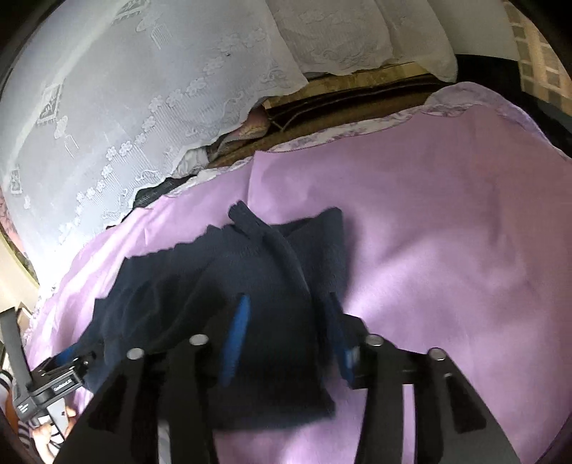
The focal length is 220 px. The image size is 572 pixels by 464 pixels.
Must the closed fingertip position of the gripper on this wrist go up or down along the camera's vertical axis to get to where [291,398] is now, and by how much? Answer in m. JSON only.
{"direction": "down", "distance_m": 0.050}

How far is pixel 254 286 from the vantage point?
0.17 metres

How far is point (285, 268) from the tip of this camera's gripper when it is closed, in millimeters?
44

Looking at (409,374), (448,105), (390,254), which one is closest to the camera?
(409,374)

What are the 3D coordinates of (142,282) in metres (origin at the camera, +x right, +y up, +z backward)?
(-0.184, -0.050, -0.230)

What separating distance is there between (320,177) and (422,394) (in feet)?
0.77

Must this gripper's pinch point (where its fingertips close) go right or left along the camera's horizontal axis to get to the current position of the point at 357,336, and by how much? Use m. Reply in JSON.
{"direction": "right", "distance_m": 0.028}

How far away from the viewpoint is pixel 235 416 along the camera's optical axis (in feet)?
0.31

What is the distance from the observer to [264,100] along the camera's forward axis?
0.40 metres

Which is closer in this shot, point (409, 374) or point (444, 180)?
point (409, 374)

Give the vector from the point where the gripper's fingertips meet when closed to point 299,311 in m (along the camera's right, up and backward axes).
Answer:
(0.007, -0.009, -0.012)

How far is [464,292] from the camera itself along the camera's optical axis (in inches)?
4.29

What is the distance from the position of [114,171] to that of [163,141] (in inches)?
8.34

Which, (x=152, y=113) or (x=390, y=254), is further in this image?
(x=152, y=113)

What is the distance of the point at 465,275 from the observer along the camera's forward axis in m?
0.12

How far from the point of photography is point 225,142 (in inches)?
18.42

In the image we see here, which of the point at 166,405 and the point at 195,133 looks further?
the point at 195,133

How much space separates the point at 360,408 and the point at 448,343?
0.206 ft

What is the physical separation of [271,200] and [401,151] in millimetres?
167

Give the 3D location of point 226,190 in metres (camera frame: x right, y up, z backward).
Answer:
(-0.089, 0.077, -0.307)

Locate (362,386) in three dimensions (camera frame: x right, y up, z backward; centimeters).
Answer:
(2.8, -5.3, -6.6)

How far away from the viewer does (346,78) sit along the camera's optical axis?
36.8 centimetres

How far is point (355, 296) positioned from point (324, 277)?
2.5cm

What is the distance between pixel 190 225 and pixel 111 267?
238mm

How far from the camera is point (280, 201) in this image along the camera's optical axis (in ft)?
0.83

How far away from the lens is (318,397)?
9.8cm

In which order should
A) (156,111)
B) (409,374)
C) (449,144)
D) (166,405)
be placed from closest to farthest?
(166,405) → (409,374) → (449,144) → (156,111)
